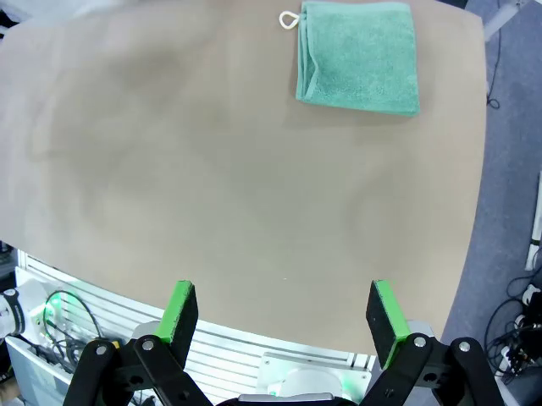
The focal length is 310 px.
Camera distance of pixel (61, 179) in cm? about 51.5 cm
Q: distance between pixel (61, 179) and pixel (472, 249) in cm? about 155.0 cm
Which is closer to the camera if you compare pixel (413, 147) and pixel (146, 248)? pixel (413, 147)
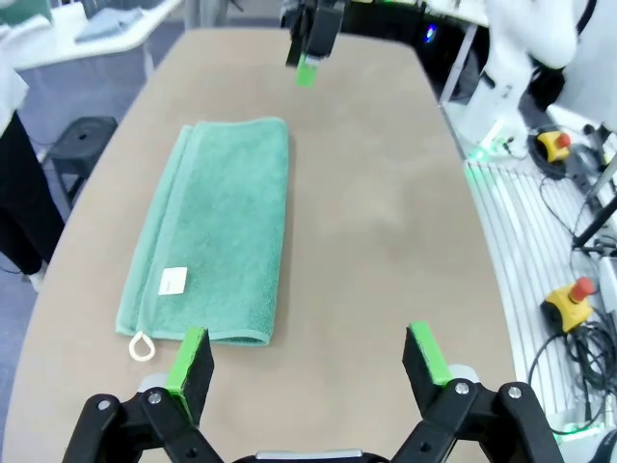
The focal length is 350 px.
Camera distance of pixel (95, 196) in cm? about 44.3 cm
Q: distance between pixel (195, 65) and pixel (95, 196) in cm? about 38.3 cm
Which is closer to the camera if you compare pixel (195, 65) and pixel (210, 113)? pixel (210, 113)
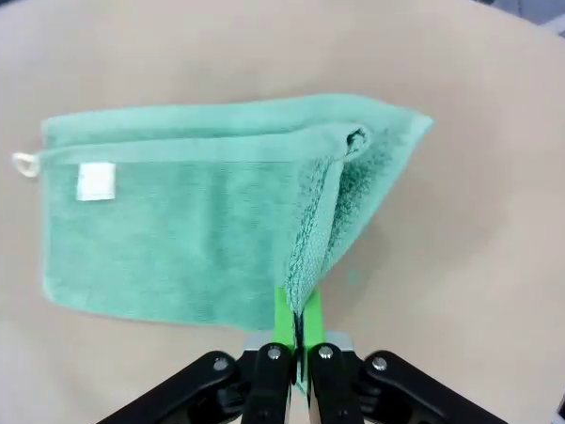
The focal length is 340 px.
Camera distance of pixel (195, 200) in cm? about 26.7 cm
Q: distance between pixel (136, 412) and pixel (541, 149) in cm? about 37.4 cm
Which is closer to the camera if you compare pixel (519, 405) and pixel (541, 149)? pixel (541, 149)
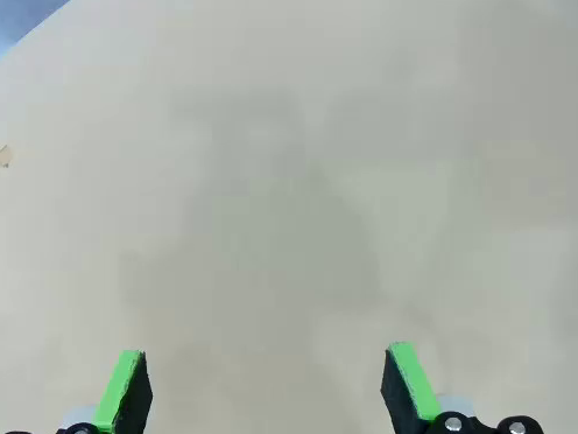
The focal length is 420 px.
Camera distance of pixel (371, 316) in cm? about 24.5 cm
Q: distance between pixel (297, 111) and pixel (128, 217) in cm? about 13.0 cm
